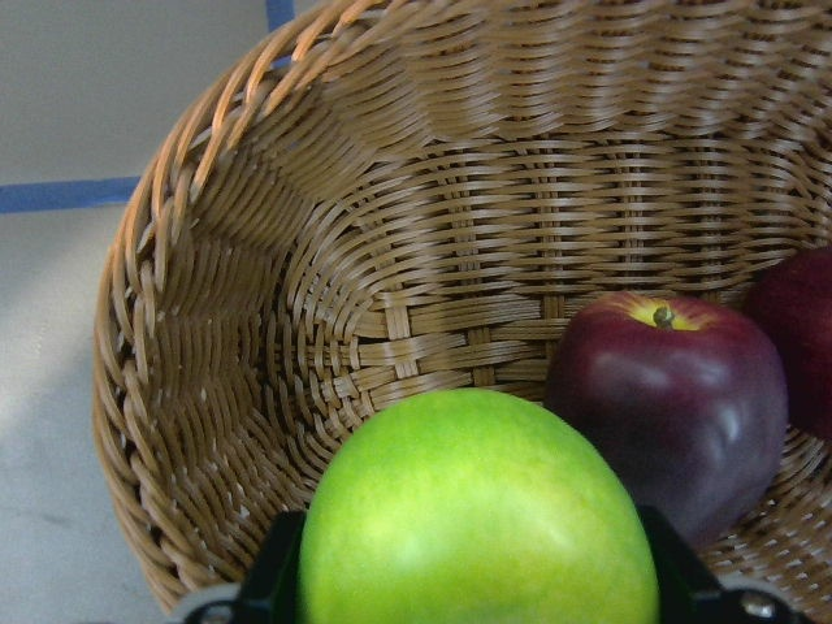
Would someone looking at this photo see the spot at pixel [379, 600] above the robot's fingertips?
Nope.
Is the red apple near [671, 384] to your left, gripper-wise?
Nope
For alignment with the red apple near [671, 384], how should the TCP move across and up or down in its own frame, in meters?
To center the red apple near [671, 384] on the tool axis, the gripper moves 0.065 meters right and 0.033 meters up.
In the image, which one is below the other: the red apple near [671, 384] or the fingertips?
The fingertips appear below the red apple near [671, 384] in the image.
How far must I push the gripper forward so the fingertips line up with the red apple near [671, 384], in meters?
The remaining forward travel before the fingers are even with the red apple near [671, 384] is 0.027 meters.
